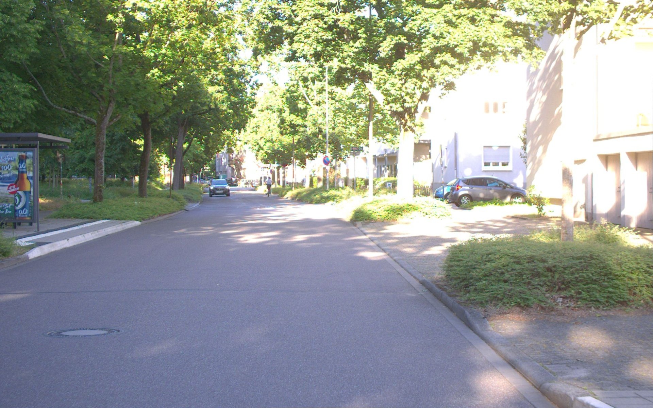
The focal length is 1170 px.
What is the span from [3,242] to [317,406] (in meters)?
13.7

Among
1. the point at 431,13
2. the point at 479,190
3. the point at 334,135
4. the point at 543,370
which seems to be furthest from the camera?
the point at 334,135

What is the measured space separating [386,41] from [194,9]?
756 centimetres

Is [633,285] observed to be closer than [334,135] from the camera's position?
Yes

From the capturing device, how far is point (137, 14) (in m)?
42.4

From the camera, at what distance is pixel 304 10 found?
124 ft

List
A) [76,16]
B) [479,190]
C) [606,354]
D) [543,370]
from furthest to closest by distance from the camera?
1. [479,190]
2. [76,16]
3. [606,354]
4. [543,370]

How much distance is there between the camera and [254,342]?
1145 centimetres

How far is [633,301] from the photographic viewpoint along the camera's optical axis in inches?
497

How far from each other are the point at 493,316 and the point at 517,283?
18.8 inches

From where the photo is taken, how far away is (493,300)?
13014 millimetres

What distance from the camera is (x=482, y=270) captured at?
1386 cm

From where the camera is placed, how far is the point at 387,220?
36.3 m

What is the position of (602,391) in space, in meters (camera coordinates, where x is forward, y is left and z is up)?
(8.93, -2.13, -1.46)

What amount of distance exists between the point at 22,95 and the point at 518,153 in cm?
4060

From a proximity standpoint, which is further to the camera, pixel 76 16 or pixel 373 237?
pixel 76 16

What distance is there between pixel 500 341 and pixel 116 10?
106ft

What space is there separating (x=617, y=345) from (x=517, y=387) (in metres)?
2.03

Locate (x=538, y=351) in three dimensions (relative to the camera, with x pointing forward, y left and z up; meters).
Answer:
(10.85, -2.00, -1.41)

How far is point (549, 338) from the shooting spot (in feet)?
38.0

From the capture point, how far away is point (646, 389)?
8.88 m

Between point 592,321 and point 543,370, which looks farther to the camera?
point 592,321

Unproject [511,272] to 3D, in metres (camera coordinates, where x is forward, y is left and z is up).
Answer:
(13.15, -2.11, -0.81)
